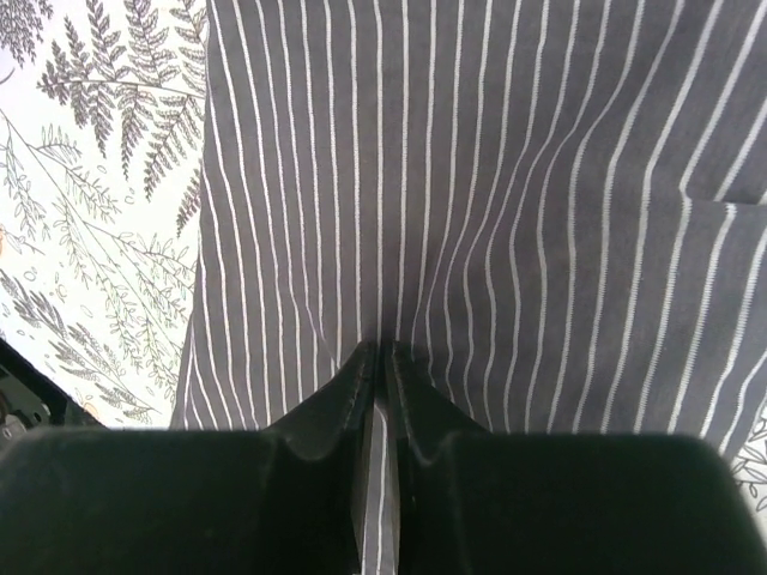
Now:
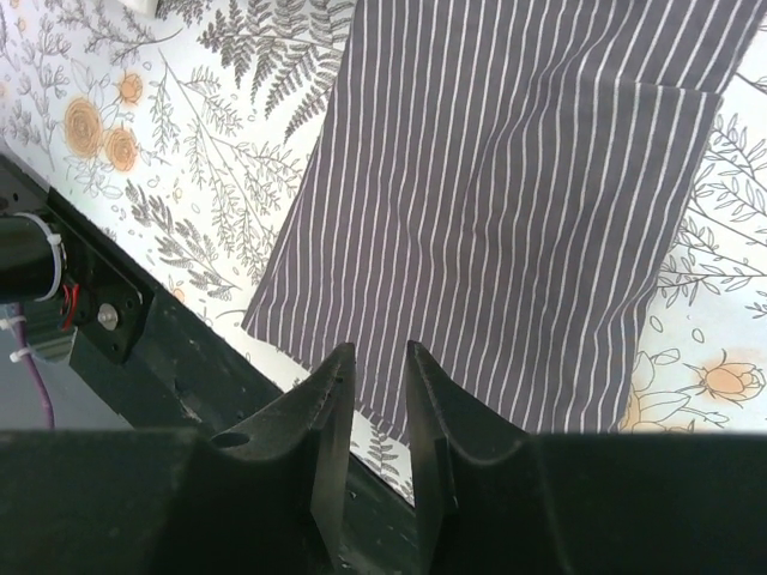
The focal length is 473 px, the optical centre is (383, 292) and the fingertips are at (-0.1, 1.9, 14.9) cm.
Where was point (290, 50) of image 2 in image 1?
[162, 105]
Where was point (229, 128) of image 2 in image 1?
[104, 212]
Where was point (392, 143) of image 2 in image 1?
[298, 251]
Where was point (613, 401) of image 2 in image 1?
out of view
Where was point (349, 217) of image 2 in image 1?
[262, 346]
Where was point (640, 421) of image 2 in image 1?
out of view
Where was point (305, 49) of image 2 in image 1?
[181, 104]
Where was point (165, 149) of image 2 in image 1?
[34, 234]
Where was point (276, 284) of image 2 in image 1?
[194, 405]
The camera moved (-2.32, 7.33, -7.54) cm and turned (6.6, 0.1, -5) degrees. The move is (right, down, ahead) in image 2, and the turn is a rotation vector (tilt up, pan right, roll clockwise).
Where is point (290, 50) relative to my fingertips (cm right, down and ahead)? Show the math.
In image 1: (162, 105)
Lens distortion: small
Corrected for the turn = (162, 105) rotated by (-6.6, -0.1, 5) degrees = (184, 148)
Parallax in x = 184 - 290 = -106 px
Pixels from centre = 184 - 383 = -199 px
Depth = (focal length · move right - pixels from centre · move ahead) / parallax = (473 · (-2.32) - (-199) · (-7.54)) / (-106) = (-1097.36 - 1500.46) / (-106) = -2597.82 / (-106) = 24.5 cm
Right of the camera ≈ -4.9 cm
Down from the camera ≈ -12.7 cm
Offset = (right, down, depth) - fingertips = (-4.9, -12.7, 24.5) - (-0.1, 1.9, 14.9) = (-4.8, -14.6, 9.6) cm
If I closed now, would that point be between the fingertips? no
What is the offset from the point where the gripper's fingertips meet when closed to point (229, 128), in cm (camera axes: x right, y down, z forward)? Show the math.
In image 1: (104, 212)
Lens distortion: small
Corrected for the turn = (104, 212) rotated by (-6.6, -0.1, 5) degrees = (113, 244)
Parallax in x = 113 - 229 = -116 px
Pixels from centre = 113 - 383 = -270 px
Depth = (focal length · move right - pixels from centre · move ahead) / parallax = (473 · (-2.32) - (-270) · (-7.54)) / (-116) = (-1097.36 - 2035.8) / (-116) = -3133.16 / (-116) = 27.0 cm
Right of the camera = (x - centre x) · depth / focal length = (229 - 383) · 27.0 / 473 = -8.8 cm
Down from the camera = (y - centre y) · depth / focal length = (128 - 292) · 27.0 / 473 = -9.4 cm
Offset = (right, down, depth) - fingertips = (-8.8, -9.4, 27.0) - (-0.1, 1.9, 14.9) = (-8.7, -11.3, 12.1) cm
If I closed now, would that point be between the fingertips? no
